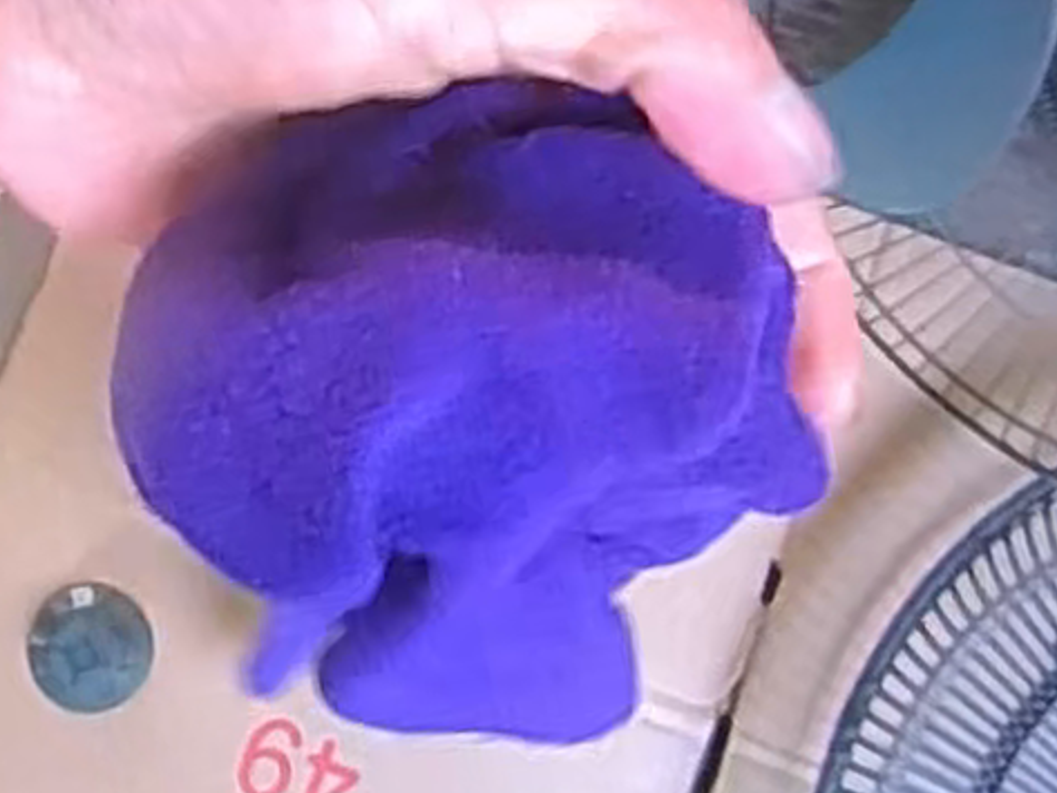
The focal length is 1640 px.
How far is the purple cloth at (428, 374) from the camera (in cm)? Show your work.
Edges: (114, 430), (821, 435)
Physical size ~ 9.5 cm
Size in pixels = sqrt((821 - 114)**2 + (435 - 430)**2) = 707 px
Depth = focal length * physical size / size in pixels = 1640 * 9.5 / 707 = 22.0 cm
